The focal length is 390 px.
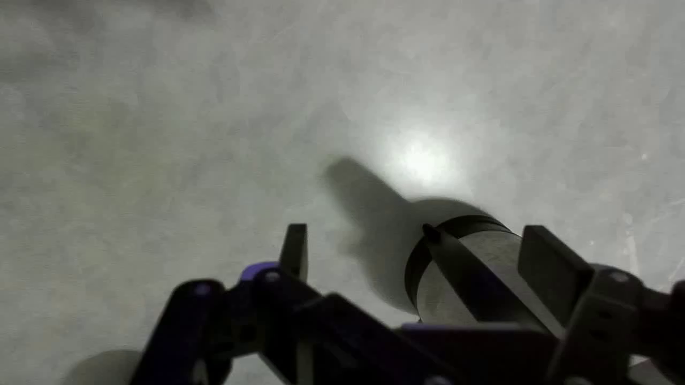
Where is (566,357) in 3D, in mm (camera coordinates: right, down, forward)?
(43, 31, 76)

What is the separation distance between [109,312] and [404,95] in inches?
17.05

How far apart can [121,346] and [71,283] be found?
10.3 centimetres

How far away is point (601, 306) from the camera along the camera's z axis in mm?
95

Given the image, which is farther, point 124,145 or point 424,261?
point 424,261

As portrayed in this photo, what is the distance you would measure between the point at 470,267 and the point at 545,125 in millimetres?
256

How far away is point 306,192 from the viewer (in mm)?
461

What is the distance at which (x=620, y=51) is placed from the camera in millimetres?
461

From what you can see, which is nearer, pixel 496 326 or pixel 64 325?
pixel 496 326

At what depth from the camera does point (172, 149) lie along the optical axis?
0.42 meters

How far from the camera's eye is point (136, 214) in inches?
17.28

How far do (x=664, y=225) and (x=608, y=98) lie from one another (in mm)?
226

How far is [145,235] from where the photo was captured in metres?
0.45

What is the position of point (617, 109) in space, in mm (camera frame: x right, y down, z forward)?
(339, -105, 486)

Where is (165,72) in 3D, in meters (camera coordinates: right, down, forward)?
(-0.179, -0.123, 0.395)

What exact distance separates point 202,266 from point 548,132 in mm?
452

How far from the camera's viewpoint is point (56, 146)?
0.40m

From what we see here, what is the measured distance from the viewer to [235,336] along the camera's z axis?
113mm

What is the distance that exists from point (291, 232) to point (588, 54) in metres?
0.47

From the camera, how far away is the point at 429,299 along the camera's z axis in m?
0.44

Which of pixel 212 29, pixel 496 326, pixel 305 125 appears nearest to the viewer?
pixel 496 326

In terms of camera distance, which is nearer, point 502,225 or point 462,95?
point 462,95

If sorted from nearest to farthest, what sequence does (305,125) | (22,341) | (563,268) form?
(563,268)
(305,125)
(22,341)
